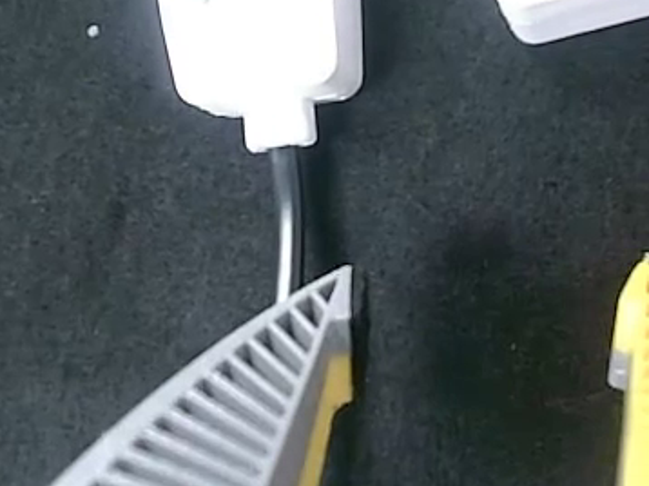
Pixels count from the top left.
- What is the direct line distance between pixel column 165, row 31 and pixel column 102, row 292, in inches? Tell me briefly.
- ~2.0 inches
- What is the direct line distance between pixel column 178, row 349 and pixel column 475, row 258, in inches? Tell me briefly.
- ~2.2 inches
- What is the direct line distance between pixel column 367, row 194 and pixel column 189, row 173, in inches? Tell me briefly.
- ~1.3 inches
